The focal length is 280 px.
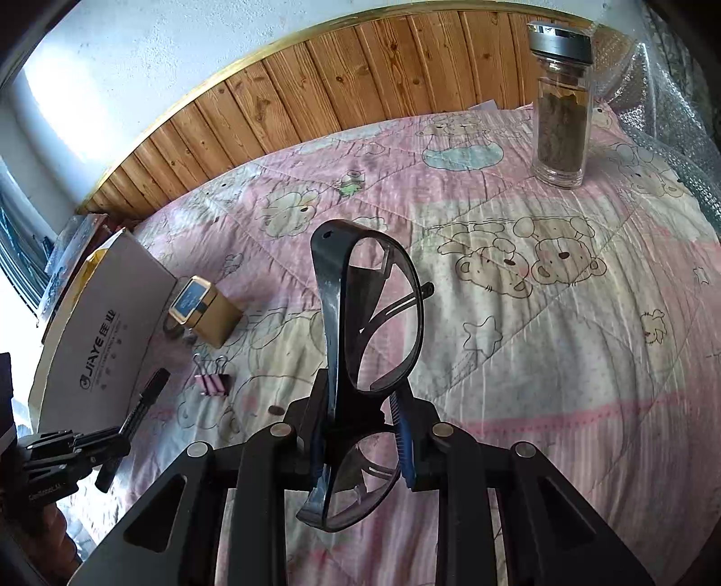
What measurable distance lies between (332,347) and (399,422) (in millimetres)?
33

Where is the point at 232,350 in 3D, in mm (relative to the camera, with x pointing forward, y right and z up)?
(231, -115, -44)

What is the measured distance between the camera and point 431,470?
6.4 cm

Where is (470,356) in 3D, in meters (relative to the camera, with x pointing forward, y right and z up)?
(0.169, 0.073, -0.036)

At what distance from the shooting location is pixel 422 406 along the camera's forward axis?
0.091 meters

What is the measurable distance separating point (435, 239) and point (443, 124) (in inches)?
10.94

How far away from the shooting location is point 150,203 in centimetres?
61.5

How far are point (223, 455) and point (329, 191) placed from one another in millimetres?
319

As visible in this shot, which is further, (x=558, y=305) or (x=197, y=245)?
(x=197, y=245)

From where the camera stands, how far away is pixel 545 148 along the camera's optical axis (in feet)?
0.663

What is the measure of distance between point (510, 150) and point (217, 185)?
532 mm

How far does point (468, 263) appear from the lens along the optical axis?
8.25 inches

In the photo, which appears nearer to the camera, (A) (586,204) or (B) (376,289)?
(B) (376,289)

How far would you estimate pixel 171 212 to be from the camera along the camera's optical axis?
513 millimetres

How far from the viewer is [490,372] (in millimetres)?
159

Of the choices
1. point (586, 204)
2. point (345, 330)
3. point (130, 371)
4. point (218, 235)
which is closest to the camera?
point (345, 330)

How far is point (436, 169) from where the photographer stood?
0.966 feet

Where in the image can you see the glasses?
[367,343]
